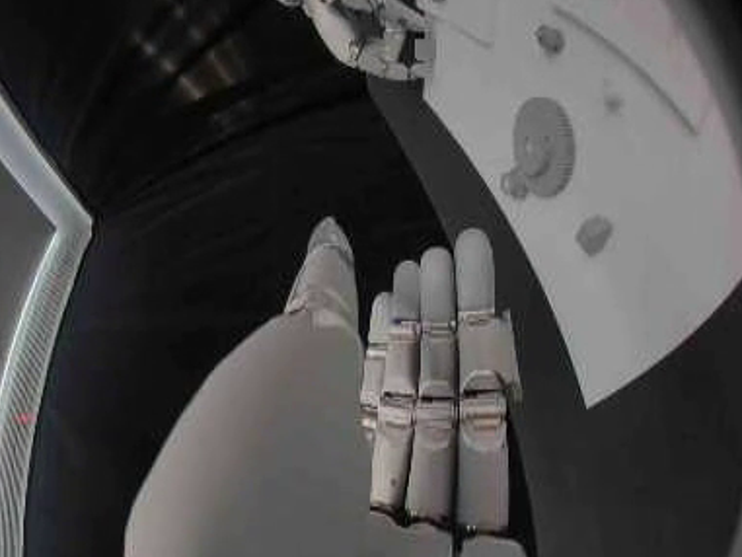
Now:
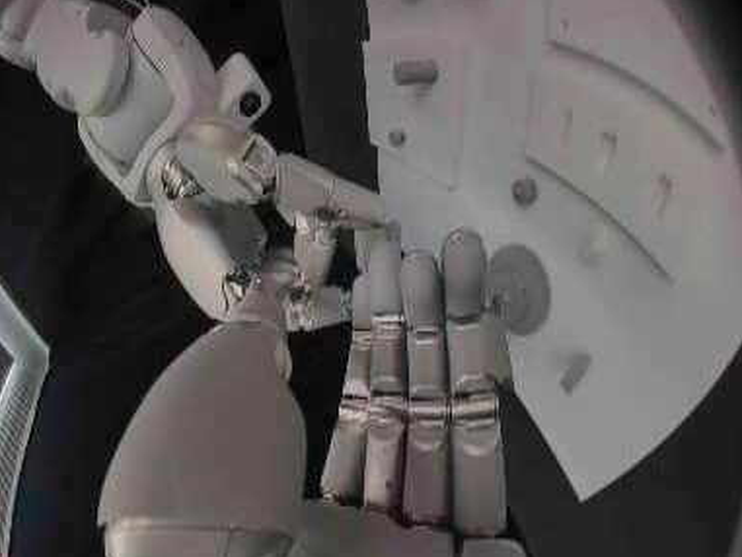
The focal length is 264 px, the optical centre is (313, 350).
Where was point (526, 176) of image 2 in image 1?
[553, 26]
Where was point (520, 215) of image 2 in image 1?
[548, 66]
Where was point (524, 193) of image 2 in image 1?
[551, 43]
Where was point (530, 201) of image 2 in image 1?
[557, 51]
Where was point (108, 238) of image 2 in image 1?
[155, 111]
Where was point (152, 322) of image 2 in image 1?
[196, 191]
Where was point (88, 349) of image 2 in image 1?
[131, 218]
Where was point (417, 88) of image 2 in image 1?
out of view
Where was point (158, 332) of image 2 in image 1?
[201, 200]
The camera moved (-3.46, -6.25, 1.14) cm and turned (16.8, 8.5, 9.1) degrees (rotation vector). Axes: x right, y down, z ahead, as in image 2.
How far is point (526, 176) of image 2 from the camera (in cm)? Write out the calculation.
In image 1: (553, 26)
Lens distortion: too large to triangulate
Depth ≈ 13.3 cm
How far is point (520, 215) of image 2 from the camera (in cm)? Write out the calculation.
In image 1: (548, 66)
Lens distortion: too large to triangulate
Depth ≈ 15.1 cm
